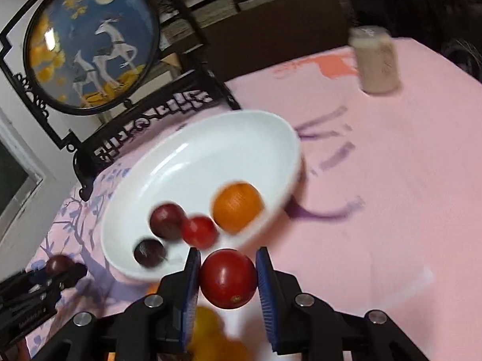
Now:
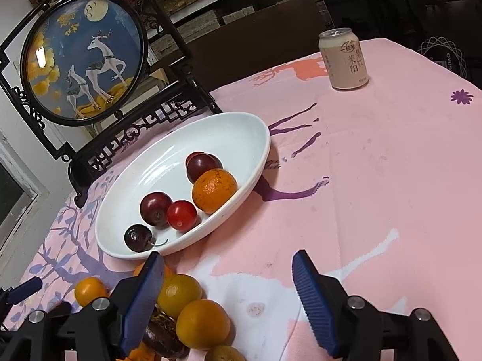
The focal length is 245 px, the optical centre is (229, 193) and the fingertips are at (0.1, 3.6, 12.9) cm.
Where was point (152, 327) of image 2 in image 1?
out of view
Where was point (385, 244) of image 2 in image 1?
[420, 284]
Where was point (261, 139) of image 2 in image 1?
[287, 147]
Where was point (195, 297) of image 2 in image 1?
[215, 329]
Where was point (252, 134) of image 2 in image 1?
[277, 140]
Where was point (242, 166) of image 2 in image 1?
[266, 177]
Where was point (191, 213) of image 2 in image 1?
[209, 229]
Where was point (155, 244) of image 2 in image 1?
[167, 259]
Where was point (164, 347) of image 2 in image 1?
out of view
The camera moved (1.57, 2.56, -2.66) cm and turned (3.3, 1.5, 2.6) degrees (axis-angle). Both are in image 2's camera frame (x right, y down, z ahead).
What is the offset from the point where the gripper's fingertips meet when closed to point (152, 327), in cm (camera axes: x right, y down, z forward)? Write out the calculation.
Match in image 1: out of view, so can't triangulate
Depth by eye ≈ 14.5 cm
Right of the camera ≈ -5.4 cm
Down from the camera ≈ 9.3 cm
From the fingertips = (right, down, depth) − fingertips = (-5.4, 9.3, 14.5) − (0.1, 3.6, 12.9) = (-5.5, 5.7, 1.6) cm
Between the fingers? no
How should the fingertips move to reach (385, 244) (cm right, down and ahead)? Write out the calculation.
Match in image 1: (420, 284)
Lens distortion: too large to triangulate
Depth by eye ≈ 14.3 cm
Right of the camera ≈ 10.9 cm
Down from the camera ≈ 3.6 cm
From the fingertips = (right, down, depth) − fingertips = (10.9, 3.6, 14.3) − (0.1, 3.6, 12.9) = (10.8, 0.0, 1.4) cm
Between the fingers? no
